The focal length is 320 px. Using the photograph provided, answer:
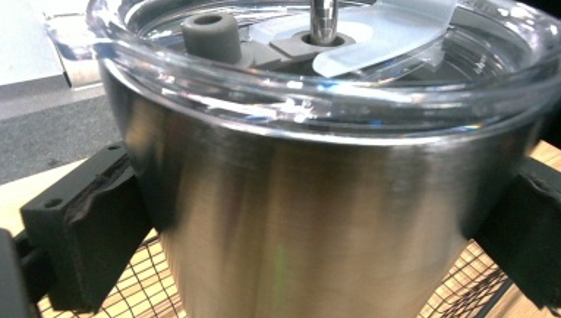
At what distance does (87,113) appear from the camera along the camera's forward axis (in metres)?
1.359

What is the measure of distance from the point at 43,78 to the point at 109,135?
18.37 inches

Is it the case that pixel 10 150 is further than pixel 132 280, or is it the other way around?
pixel 10 150

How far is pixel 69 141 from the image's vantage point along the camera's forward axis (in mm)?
1233

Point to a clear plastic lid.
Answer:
(340, 59)

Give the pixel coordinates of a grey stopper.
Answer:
(210, 35)

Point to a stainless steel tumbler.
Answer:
(325, 220)

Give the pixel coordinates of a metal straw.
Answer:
(324, 6)

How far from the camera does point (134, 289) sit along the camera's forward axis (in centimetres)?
25.3

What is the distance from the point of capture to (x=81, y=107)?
1382 mm

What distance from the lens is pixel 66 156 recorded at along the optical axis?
1.180m

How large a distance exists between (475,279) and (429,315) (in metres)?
0.061

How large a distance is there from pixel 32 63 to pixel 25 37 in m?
0.113

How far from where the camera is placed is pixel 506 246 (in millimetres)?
74

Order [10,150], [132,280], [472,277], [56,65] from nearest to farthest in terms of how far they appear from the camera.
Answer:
[132,280] < [472,277] < [10,150] < [56,65]

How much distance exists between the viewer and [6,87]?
135.5cm

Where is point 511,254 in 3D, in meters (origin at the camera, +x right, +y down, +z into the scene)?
(0.053, 0.022, 0.073)

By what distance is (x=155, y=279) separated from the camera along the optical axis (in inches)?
10.24

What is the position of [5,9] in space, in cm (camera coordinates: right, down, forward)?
(-105.4, -57.2, 121.4)

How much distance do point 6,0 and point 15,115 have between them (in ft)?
1.434
